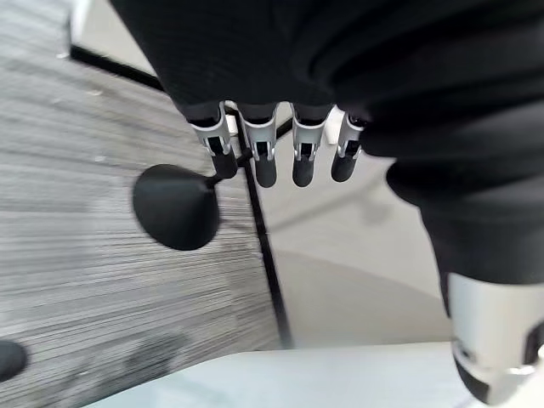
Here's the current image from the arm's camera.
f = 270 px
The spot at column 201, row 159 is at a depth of 0.81 meters.
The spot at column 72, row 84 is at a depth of 0.62 meters.
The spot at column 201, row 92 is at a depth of 0.08 meters.
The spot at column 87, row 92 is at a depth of 0.64 meters.
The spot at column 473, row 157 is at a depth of 0.05 meters.
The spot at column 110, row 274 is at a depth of 0.57 meters.
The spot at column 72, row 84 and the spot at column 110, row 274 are 0.45 meters apart.
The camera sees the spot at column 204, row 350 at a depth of 0.67 meters.
